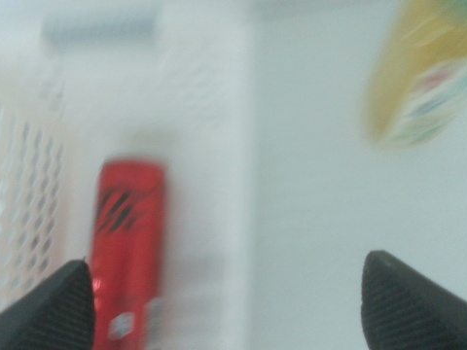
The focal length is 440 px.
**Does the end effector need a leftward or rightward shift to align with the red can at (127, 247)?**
left

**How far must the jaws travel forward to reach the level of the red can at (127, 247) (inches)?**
6.8 inches

